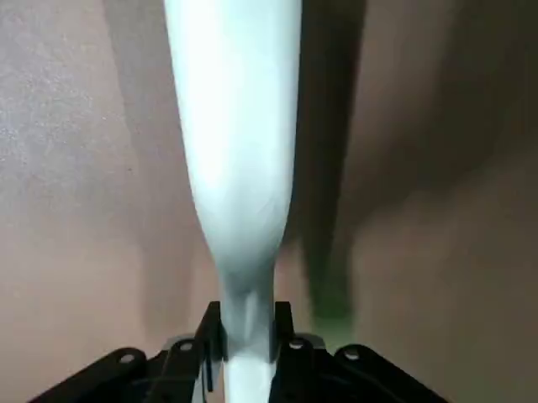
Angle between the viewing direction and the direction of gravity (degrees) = 28
